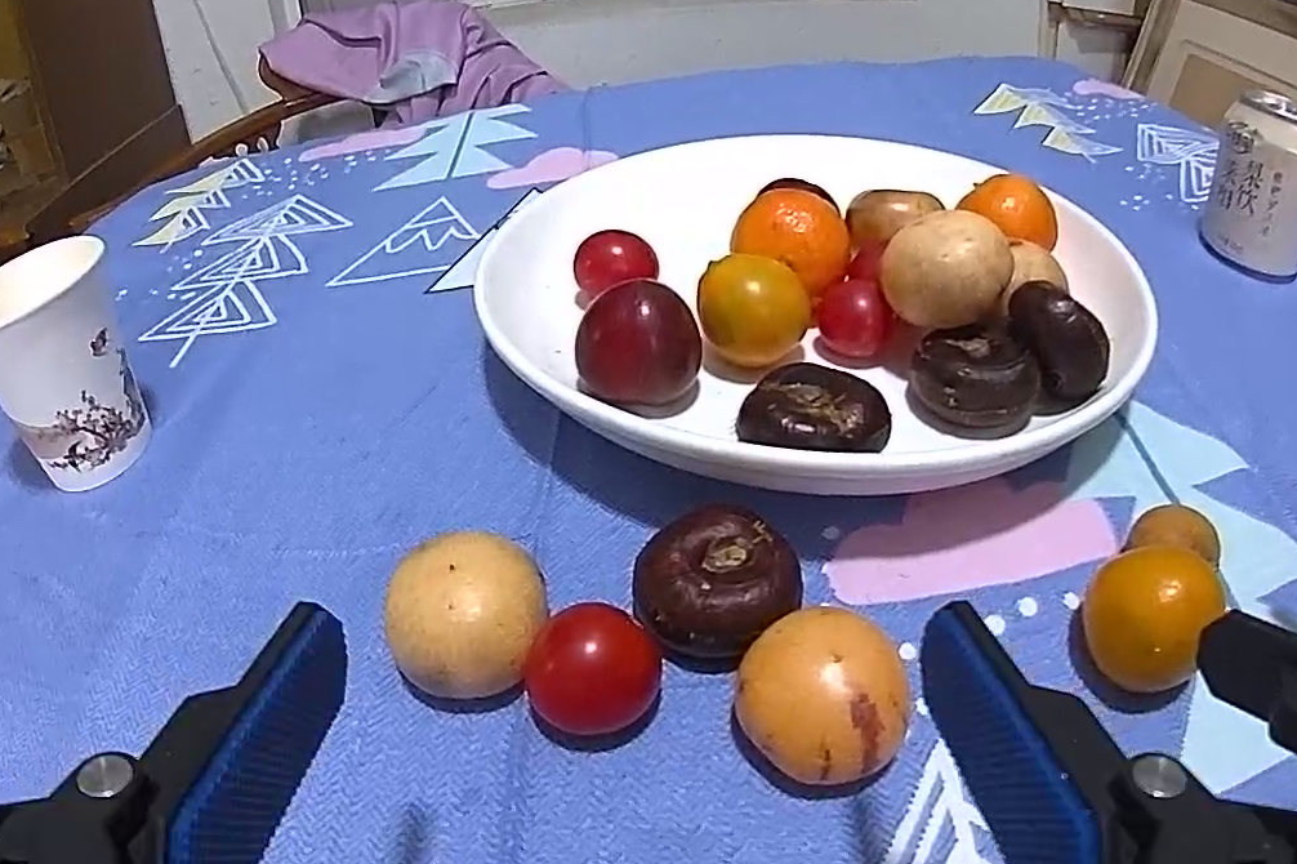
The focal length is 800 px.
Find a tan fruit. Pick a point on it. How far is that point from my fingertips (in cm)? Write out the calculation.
Where the fingertips would meet: pixel (629, 610), depth ≈ 13.1 cm
Tan fruit: pixel (467, 609), depth ≈ 17.6 cm
Ahead = object depth − fingertip depth = 17.6 − 13.1 = 4.5 cm
Right of the fingertips ≈ -3.7 cm
Down from the fingertips ≈ 1.2 cm
Total distance = √(ahead² + right² + down²) = √(4.5² + (-3.7)² + 1.2²) = 5.9 cm
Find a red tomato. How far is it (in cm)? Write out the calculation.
Location: (589, 672)
Opposite edges: (541, 627), (641, 717)
Span in the image = √((641 − 541)² + (717 − 627)²) = 135 px
Physical span ≈ 3.0 cm
Depth = focal length × physical span / span in the image = 800 × 3.0 / 135 = 17.8 cm
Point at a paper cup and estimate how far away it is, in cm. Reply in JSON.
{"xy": [38, 329], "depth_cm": 21.8}
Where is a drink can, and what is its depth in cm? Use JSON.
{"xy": [1277, 148], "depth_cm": 27.8}
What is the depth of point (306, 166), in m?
0.520
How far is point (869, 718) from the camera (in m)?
0.146
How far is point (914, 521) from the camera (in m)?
0.220
